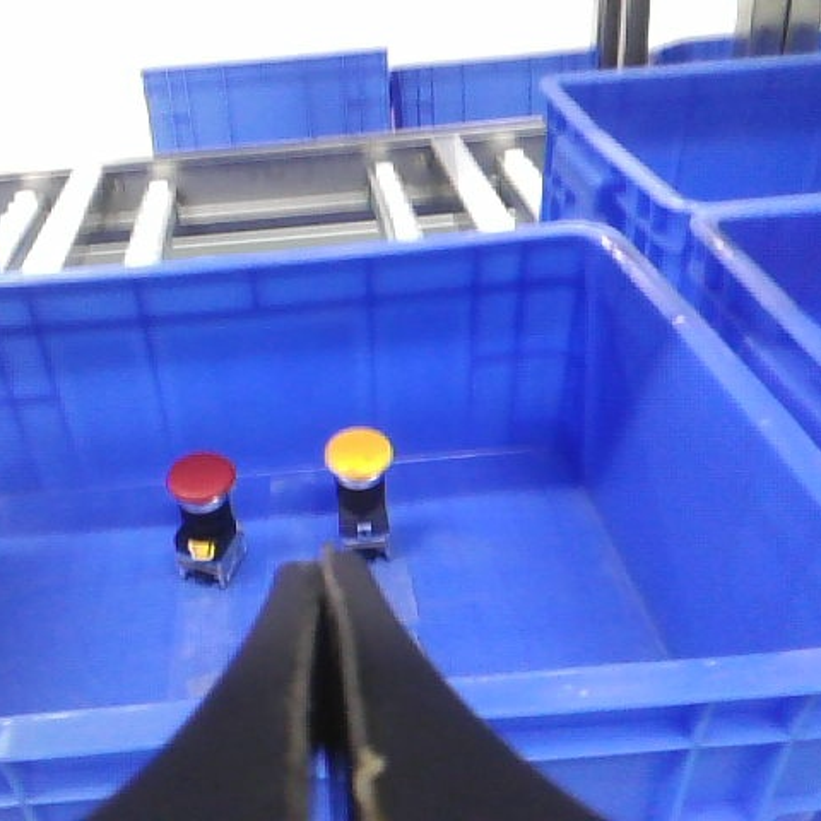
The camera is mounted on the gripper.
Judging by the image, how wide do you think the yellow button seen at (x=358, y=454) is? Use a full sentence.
From the image, the width of the yellow button seen at (x=358, y=454) is estimated at 3.7 cm.
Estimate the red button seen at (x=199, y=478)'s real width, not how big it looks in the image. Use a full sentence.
The estimated width of the red button seen at (x=199, y=478) is 3.7 cm.
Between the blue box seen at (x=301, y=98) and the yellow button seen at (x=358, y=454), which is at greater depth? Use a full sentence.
Of the blue box seen at (x=301, y=98) and the yellow button seen at (x=358, y=454), the one farther from the camera is the blue box.
